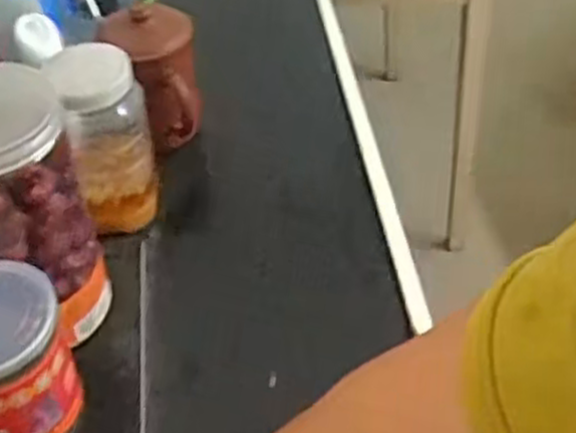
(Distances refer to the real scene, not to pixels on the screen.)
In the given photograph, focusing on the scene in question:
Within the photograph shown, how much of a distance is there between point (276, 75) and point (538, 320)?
0.935 metres

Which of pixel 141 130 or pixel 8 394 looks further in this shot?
pixel 141 130

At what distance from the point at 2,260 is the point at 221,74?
0.693 metres

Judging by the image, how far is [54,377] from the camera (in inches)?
19.63

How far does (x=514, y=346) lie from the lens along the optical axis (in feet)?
0.851

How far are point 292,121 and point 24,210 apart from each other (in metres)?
0.751

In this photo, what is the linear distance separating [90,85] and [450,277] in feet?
4.160

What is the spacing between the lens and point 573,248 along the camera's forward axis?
257 millimetres

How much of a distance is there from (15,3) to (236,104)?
547 mm

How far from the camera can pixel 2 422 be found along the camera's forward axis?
493 mm

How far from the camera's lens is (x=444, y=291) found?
5.744 feet

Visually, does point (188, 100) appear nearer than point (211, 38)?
Yes

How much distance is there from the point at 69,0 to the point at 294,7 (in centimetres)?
33.2

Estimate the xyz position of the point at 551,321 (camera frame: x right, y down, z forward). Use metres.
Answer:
(0.082, 0.033, 0.252)

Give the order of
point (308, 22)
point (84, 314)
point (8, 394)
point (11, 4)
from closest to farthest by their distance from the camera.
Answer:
point (8, 394) → point (84, 314) → point (11, 4) → point (308, 22)

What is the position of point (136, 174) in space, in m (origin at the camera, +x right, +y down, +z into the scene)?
(-0.129, -0.036, 0.664)

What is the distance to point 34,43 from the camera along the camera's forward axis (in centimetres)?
64.9

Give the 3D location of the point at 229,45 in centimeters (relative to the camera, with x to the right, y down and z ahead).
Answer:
(-8.4, -24.4, 110.6)

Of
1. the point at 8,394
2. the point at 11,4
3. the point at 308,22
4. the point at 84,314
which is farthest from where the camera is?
the point at 308,22

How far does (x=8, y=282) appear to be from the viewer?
1.622 ft

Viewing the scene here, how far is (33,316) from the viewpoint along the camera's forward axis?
1.575ft

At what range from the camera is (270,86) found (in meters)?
1.170
